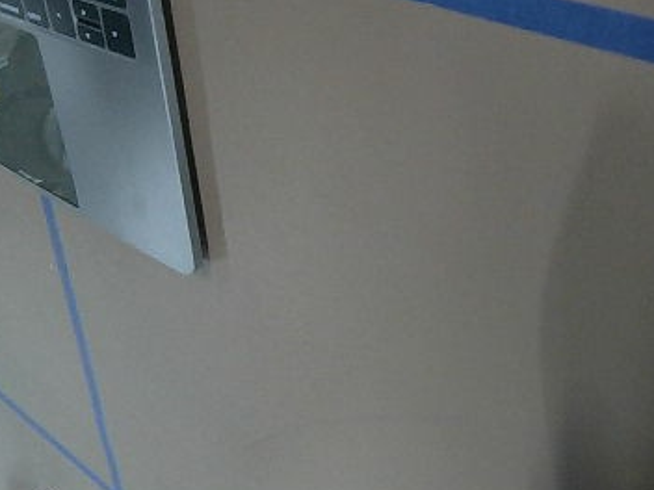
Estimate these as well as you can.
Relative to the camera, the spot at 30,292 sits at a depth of 54 cm.
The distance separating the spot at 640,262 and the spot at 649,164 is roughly 3 cm.
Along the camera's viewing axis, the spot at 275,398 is 38 cm out.
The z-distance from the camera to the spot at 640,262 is 21 cm.
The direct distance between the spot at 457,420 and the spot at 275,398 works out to 11 cm.
